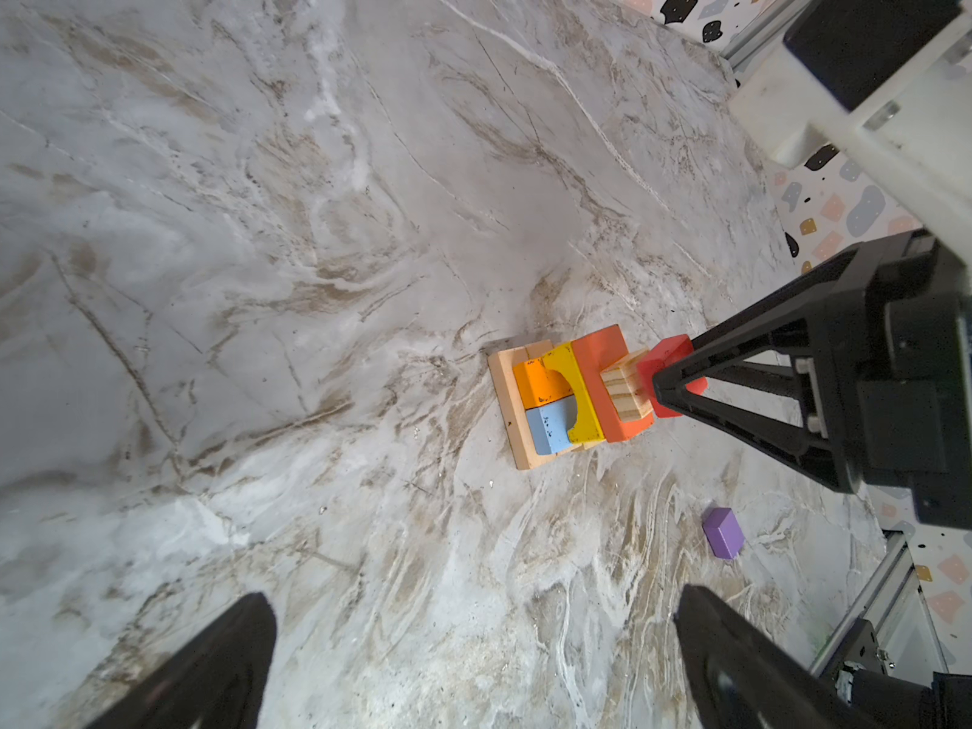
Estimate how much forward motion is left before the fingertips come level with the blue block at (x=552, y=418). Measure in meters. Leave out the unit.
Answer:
0.163
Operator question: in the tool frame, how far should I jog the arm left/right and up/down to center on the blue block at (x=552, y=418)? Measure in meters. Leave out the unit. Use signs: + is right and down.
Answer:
(0.048, 0.049)
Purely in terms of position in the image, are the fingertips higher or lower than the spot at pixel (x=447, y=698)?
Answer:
Higher.
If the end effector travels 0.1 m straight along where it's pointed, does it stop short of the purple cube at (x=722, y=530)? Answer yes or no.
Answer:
Yes.
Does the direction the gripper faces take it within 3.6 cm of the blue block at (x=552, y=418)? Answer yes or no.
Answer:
No.
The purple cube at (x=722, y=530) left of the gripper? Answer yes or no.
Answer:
No.
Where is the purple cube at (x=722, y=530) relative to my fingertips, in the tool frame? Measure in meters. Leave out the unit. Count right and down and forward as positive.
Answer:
(0.212, 0.179, 0.202)
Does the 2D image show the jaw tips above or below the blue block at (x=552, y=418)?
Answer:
Below.
